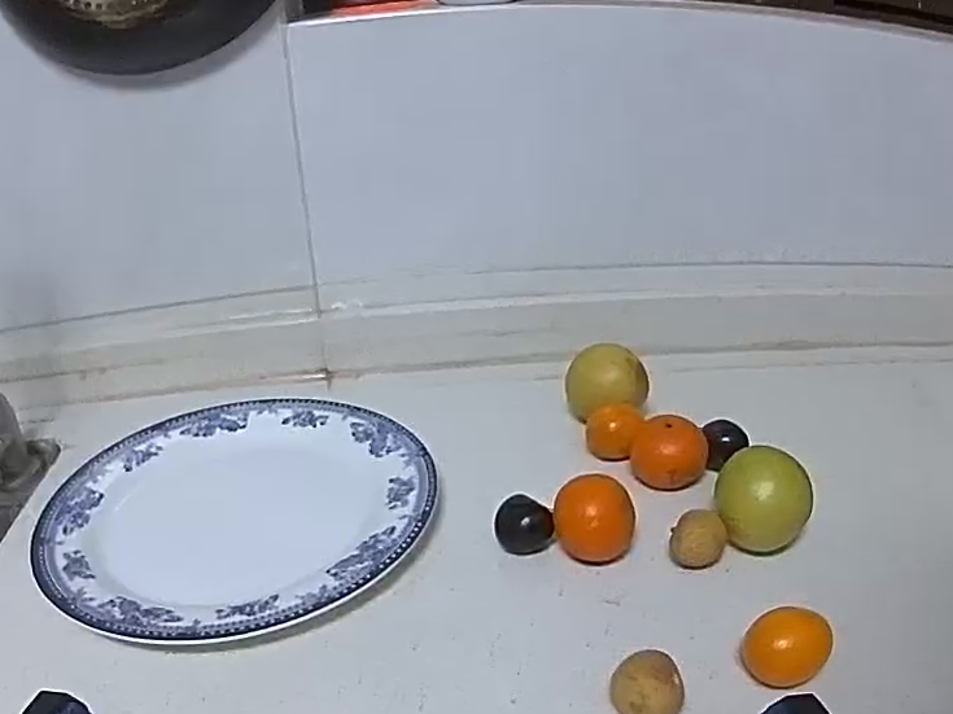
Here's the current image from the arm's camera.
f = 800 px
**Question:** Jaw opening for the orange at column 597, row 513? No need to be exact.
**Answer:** Approx. 4 centimetres.

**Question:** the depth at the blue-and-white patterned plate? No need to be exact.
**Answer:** Approx. 41 centimetres.

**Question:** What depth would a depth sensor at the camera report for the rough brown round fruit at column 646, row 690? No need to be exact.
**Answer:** Approx. 27 centimetres.

